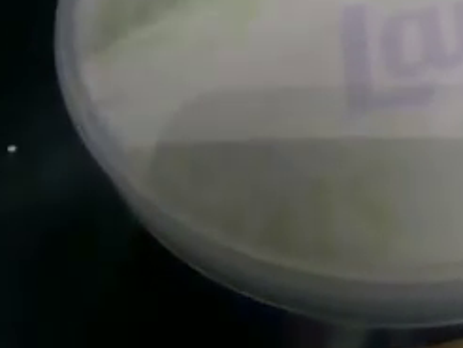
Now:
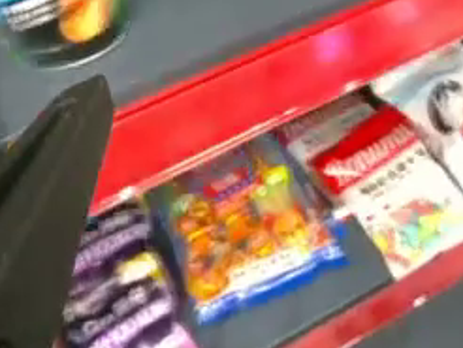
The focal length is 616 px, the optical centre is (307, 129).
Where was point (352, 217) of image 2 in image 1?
out of view
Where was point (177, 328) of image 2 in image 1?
out of view
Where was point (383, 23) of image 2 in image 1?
out of view
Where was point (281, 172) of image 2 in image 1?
out of view
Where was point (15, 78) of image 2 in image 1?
out of view
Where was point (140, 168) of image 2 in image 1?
out of view
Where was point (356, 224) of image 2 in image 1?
out of view
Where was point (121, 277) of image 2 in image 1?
out of view
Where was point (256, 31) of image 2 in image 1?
out of view
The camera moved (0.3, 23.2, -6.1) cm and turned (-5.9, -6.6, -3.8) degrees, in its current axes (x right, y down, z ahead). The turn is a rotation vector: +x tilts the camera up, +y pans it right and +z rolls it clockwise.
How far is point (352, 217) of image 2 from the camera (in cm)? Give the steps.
In image 1: out of view, so can't triangulate
Estimated depth ~ 69.0 cm
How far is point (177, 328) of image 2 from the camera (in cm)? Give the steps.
In image 1: out of view, so can't triangulate
Estimated depth ~ 61.8 cm
